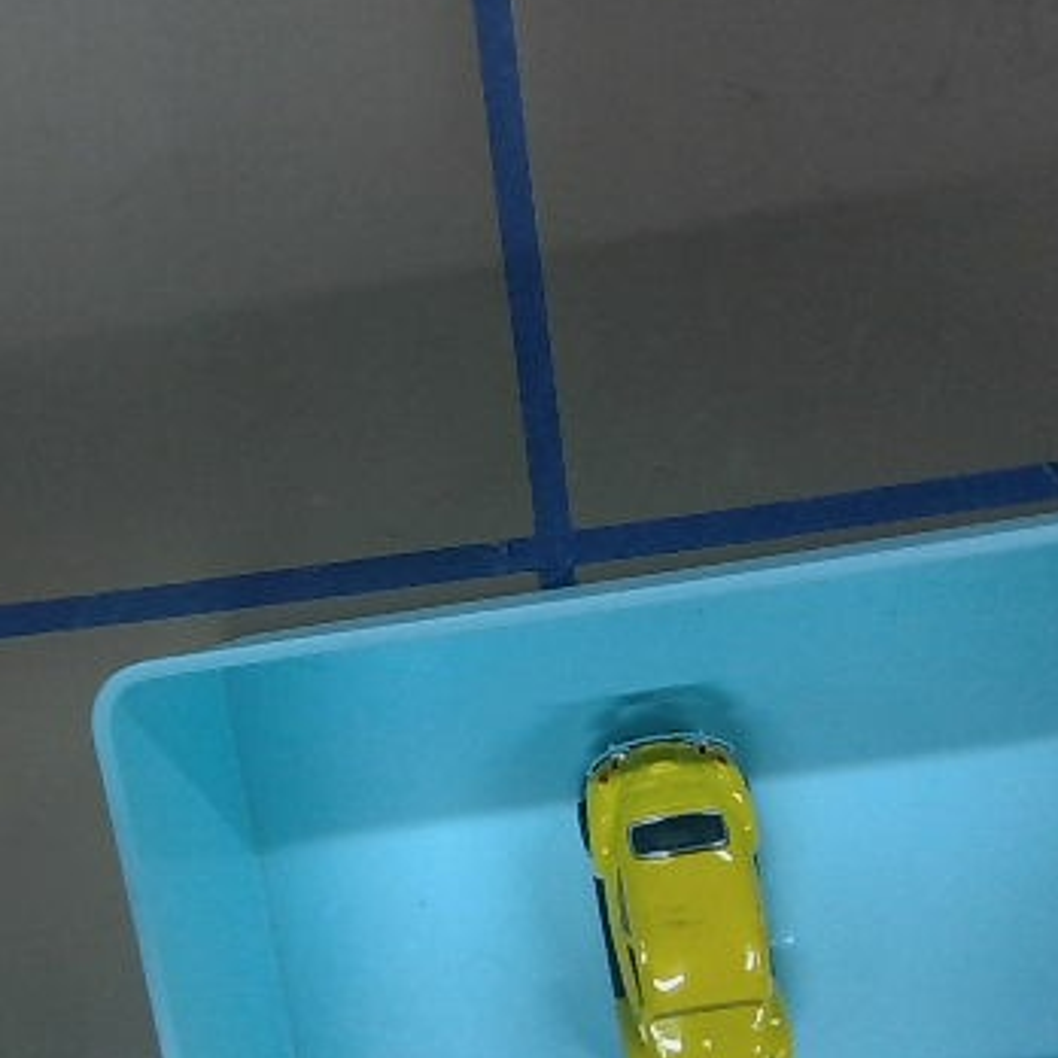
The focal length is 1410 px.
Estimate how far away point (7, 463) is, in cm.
41.9
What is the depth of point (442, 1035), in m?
0.436
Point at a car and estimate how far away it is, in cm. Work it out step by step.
Position in the image: (664, 801)
Endpoints: (604, 936), (760, 906)
Span in pixels = sqrt((760 - 604)**2 + (936 - 906)**2) = 159 px
Physical span ~ 4.4 cm
Depth = focal length * physical span / span in pixels = 1410 * 4.4 / 159 = 39.0 cm
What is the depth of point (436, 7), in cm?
38.6
